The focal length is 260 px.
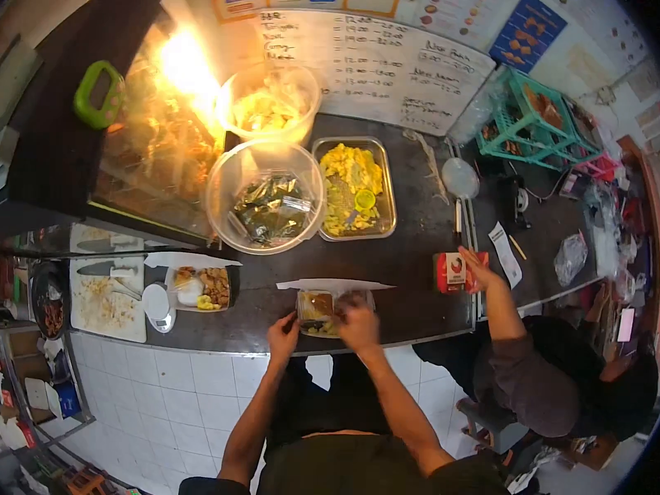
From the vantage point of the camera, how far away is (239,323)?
0.66m

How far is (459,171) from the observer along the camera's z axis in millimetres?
718

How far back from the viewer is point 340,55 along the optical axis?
50.0 cm

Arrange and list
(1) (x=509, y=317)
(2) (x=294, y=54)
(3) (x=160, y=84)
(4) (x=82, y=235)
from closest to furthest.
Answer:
(3) (x=160, y=84), (1) (x=509, y=317), (2) (x=294, y=54), (4) (x=82, y=235)

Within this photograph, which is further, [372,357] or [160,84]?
[372,357]

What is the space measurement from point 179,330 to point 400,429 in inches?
25.39

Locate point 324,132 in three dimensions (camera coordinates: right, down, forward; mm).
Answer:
(-15, -380, 784)

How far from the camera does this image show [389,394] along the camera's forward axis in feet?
1.39

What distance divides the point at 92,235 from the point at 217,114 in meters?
0.61

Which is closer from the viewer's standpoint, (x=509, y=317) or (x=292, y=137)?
(x=509, y=317)

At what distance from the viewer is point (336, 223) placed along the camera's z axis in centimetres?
69.4

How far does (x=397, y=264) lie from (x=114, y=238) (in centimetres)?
89.5

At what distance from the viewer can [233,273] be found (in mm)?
673

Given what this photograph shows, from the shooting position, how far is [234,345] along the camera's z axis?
2.173ft

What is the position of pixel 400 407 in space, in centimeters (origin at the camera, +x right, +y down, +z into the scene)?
(14.1, 30.6, 40.7)

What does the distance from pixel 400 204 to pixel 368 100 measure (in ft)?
1.08

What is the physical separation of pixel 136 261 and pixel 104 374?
4.900ft

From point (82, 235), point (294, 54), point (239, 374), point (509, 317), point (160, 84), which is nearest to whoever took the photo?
point (160, 84)

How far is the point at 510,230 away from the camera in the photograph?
751 millimetres

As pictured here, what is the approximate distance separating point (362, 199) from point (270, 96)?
1.258 feet

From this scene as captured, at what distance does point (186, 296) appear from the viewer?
1.988 feet

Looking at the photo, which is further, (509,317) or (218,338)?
(218,338)

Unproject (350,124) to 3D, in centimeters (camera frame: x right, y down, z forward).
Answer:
(7.1, -39.9, 75.6)
